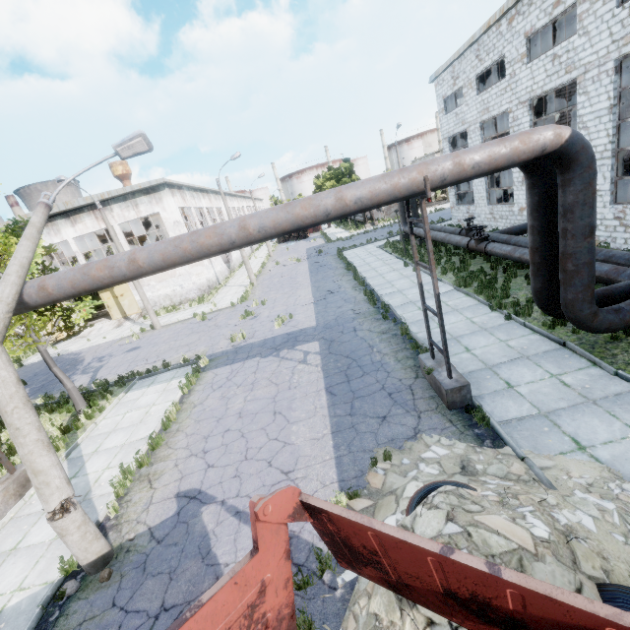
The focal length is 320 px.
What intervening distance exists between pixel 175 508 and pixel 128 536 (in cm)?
95

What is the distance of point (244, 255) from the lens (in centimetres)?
2675

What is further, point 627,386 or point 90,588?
point 627,386

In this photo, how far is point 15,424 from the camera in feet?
17.4

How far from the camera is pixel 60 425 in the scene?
1143cm

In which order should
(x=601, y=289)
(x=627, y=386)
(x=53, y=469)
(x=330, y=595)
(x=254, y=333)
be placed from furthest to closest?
(x=254, y=333) > (x=601, y=289) > (x=627, y=386) > (x=53, y=469) > (x=330, y=595)

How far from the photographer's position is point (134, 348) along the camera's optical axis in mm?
19641

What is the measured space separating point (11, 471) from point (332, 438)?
9249 mm

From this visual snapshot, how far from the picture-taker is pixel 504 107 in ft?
56.8

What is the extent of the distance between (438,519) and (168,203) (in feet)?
92.7

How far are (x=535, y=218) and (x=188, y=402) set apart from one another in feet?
38.2

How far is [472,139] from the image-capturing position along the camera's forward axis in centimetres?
2108

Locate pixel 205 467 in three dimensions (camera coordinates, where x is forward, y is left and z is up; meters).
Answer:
(7.88, 2.75, -3.80)

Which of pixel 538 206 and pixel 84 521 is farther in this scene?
pixel 538 206

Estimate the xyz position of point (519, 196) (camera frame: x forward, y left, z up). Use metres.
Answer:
(18.12, -11.75, 6.83)

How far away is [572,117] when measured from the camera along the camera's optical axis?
2472 cm

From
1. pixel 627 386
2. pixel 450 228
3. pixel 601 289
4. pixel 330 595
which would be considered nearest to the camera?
pixel 330 595

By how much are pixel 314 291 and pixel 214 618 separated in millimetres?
18428

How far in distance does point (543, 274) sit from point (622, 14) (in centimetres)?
1095

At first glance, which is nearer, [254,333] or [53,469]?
[53,469]

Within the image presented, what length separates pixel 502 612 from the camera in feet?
7.42

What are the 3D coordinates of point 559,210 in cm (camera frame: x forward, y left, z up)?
(639, -497, 213)

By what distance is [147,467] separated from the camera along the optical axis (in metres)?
8.52
